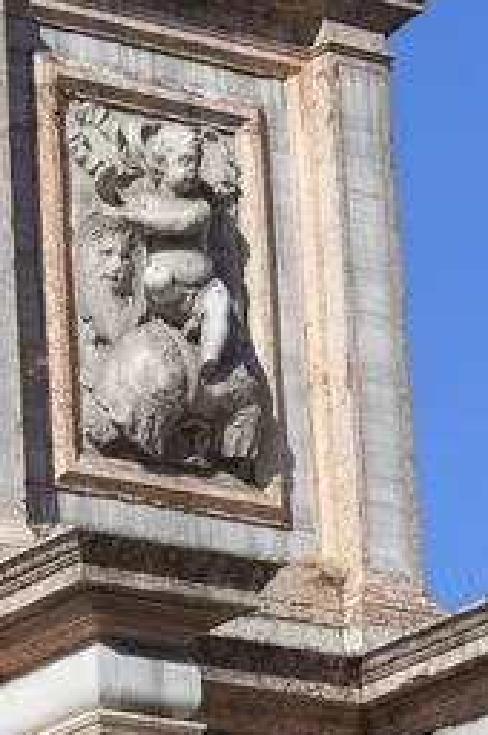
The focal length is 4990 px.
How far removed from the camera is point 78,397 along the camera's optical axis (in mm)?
20557

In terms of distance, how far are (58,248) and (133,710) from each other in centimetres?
269

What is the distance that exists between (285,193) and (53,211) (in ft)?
4.37

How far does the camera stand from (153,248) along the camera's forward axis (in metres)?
21.0

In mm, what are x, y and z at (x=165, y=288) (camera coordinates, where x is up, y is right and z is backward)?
(330, -330, -20840)

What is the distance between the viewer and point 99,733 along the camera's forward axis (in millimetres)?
18628

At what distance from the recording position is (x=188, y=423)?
68.2ft

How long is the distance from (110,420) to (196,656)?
3.73 feet

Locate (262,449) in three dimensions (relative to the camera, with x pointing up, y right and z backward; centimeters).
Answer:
(-34, 8, -2102)

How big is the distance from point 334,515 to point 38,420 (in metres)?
1.50

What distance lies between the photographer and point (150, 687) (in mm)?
18833

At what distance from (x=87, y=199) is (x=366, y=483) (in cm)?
169

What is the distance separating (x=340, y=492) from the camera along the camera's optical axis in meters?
21.2

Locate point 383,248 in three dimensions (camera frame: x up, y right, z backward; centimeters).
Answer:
(52, 61, -2170)

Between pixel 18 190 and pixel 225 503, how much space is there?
5.12 ft

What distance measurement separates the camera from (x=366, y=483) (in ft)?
69.5

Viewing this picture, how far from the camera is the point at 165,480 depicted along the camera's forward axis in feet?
67.8

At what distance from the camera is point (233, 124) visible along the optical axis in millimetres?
21585
